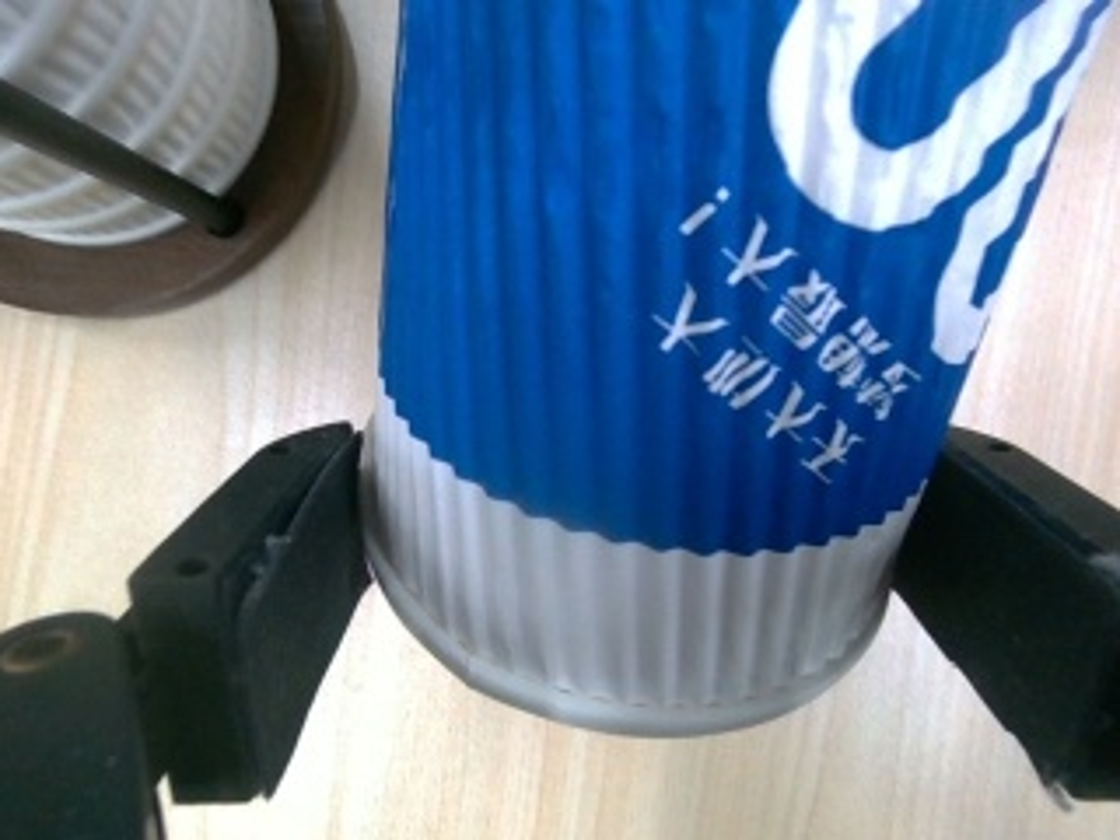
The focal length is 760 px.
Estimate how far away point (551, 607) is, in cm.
6.5
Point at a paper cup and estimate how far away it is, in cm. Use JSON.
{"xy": [712, 183], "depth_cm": 4.8}
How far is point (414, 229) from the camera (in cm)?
6.0
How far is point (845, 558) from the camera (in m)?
0.07
